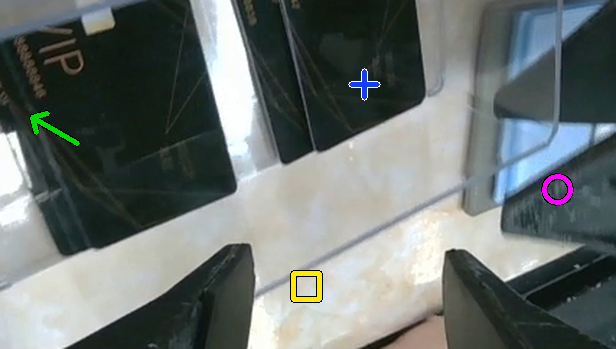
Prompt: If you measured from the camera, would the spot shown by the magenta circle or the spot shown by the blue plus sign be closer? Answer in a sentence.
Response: The spot shown by the magenta circle is closest.

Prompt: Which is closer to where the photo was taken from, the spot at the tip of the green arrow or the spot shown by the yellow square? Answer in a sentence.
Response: The closer one is the spot at the tip of the green arrow.

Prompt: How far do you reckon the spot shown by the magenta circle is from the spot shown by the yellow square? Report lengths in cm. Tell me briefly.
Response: About 13.4 centimetres apart.

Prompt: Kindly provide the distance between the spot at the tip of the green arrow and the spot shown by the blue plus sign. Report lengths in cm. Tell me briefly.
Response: Roughly 12.1 centimetres in a straight line.

